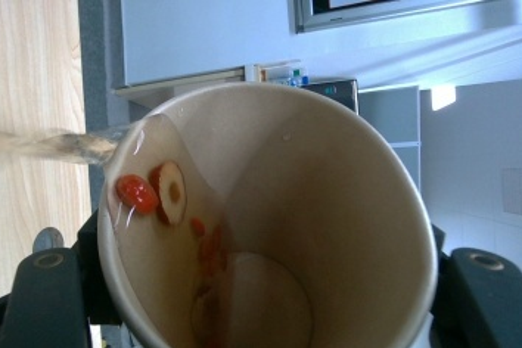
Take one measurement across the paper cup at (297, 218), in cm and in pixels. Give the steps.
Real span ≈ 7.6 cm
Endpoints: (98, 218), (426, 218)
Apparent span = 426 − 98 = 328 px
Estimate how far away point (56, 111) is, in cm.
40.9
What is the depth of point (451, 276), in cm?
6.5
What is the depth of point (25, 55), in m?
0.365
